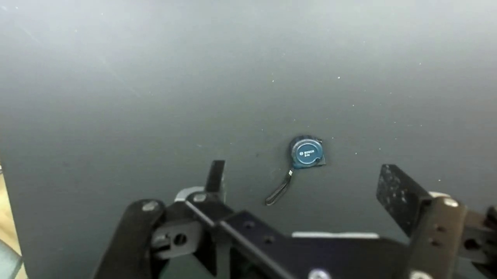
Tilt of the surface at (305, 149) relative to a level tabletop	3°
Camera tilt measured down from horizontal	77°
